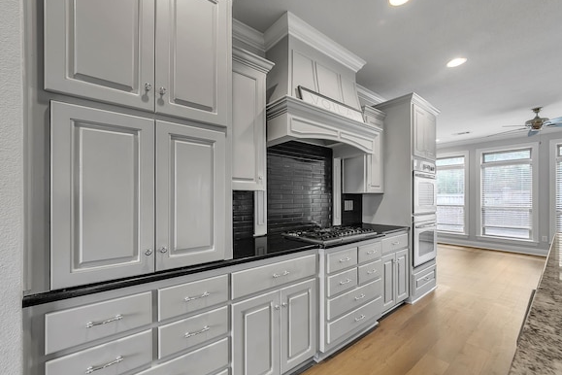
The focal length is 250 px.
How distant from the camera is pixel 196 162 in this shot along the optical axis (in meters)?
1.36

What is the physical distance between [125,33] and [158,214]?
33.7 inches

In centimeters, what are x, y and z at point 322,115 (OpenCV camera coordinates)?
(36, -62, 215)

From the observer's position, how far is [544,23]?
2.14 meters

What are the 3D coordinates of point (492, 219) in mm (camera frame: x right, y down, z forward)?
(5189, 782, 6079)

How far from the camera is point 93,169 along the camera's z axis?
1.07m

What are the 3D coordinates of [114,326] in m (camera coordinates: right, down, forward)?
(-0.73, 0.61, 1.06)

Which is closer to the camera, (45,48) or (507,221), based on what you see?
(45,48)

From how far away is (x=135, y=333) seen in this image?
3.67ft

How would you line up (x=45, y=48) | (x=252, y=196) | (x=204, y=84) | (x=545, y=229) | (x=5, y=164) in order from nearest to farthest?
(x=5, y=164) → (x=45, y=48) → (x=204, y=84) → (x=252, y=196) → (x=545, y=229)

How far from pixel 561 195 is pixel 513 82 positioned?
153 inches

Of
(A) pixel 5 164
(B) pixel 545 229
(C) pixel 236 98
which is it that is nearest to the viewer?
(A) pixel 5 164

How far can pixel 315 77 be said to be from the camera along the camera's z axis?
2.36m

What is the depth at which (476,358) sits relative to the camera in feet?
6.55

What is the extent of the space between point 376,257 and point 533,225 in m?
5.66

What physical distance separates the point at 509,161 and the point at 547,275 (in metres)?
6.45

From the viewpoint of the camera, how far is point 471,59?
2710 mm

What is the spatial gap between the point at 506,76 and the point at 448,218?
15.4ft

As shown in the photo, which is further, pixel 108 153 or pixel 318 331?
pixel 318 331

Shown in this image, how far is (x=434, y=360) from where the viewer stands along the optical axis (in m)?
1.97

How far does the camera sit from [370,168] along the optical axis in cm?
303

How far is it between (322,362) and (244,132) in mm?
1901

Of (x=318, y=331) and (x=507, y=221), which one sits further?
(x=507, y=221)
